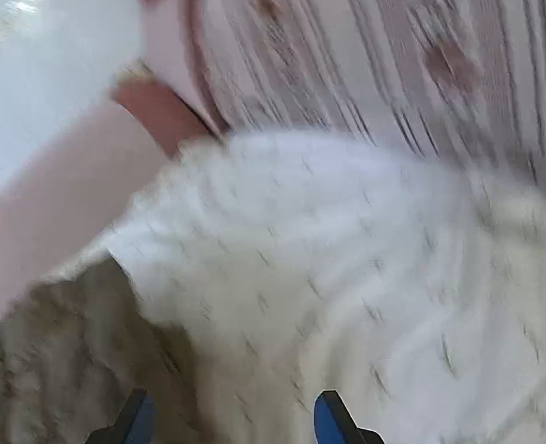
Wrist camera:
| viewer distance to the white cover near (385, 297) | 25 centimeters |
| camera range to the point at (7, 407) | 20 centimeters |
| straight-line distance the white cover near (385, 297) to the point at (105, 88) | 88 centimeters |
| depth difference (the point at (120, 316) farther than the point at (260, 438)) | 4 centimeters |
| how much farther the point at (362, 115) is than the point at (498, 225) | 15 centimeters |
| the point at (31, 76) z distance from camera | 73 centimeters |
| the point at (105, 88) depth from viewpoint | 84 centimeters |
